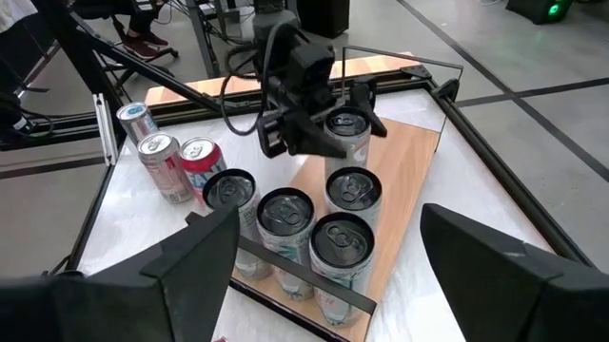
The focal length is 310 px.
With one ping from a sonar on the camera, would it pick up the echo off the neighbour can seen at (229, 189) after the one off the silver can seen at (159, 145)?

no

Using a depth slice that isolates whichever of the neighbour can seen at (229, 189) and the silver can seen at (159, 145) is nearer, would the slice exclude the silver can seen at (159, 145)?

yes

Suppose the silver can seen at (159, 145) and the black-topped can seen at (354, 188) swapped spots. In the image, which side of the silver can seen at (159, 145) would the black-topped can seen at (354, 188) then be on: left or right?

left

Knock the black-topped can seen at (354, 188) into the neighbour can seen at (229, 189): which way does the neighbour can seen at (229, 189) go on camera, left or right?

left

